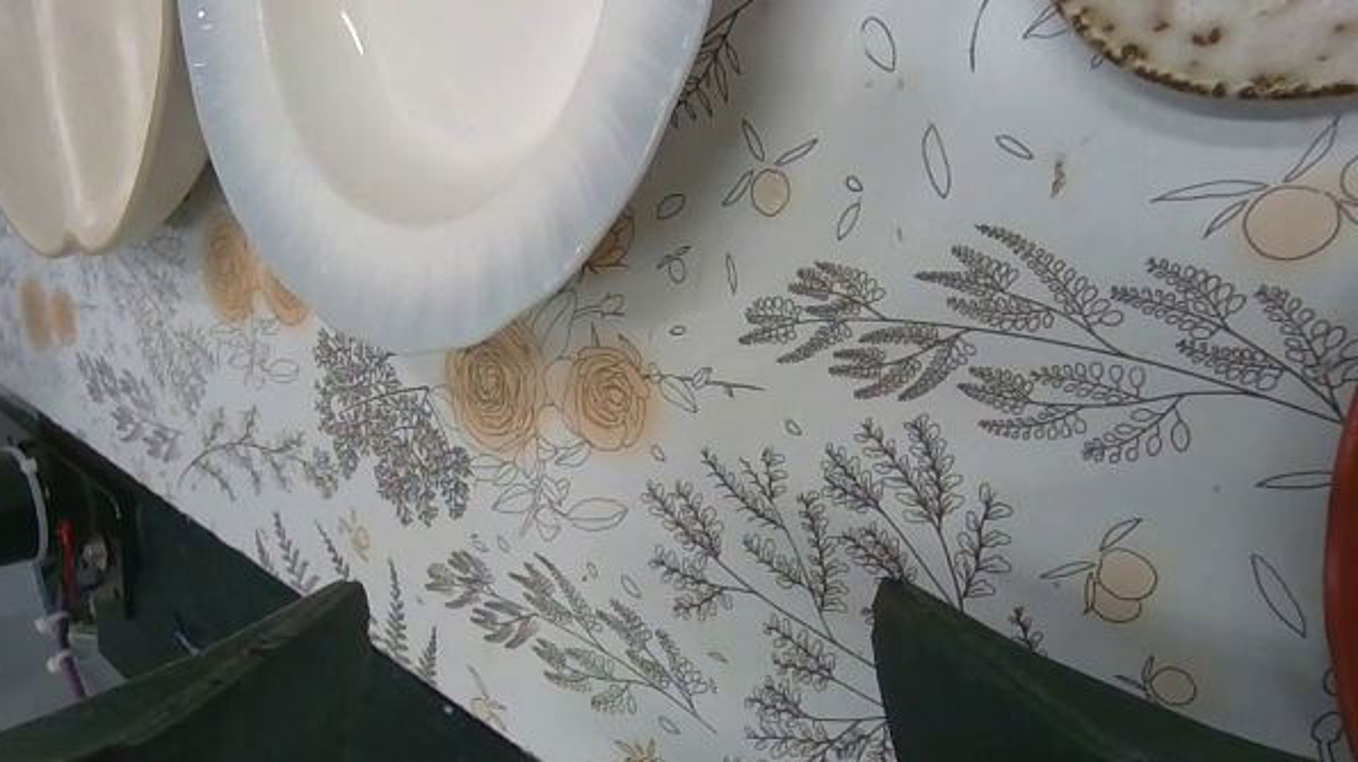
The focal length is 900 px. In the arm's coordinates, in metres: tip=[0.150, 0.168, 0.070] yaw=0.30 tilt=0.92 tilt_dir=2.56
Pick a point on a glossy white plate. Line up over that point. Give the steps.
Glossy white plate: pixel (437, 103)
Spot straight below the gripper: (803, 529)
Gap right in the image: about -0.102 m
Gap up in the image: about 0.097 m
Image right, in the arm's axes = (cos(yaw), sin(yaw)) = (cos(0.30), sin(0.30)) = (0.955, 0.296)
Image up, in the arm's axes = (-sin(yaw), cos(yaw)) = (-0.296, 0.955)
Move = gap right * image right + gap up * image up = -0.102 * (0.955, 0.296) + 0.097 * (-0.296, 0.955) = (-0.126, 0.062) m
Goal = tip + move = (0.150, 0.168) + (-0.126, 0.062) = (0.024, 0.230) m
Length of the move = sqrt((-0.126)^2 + 0.062^2) = 0.140 m
Lined up to begin with (within 0.02 m)? 0.140 >= 0.02, so no
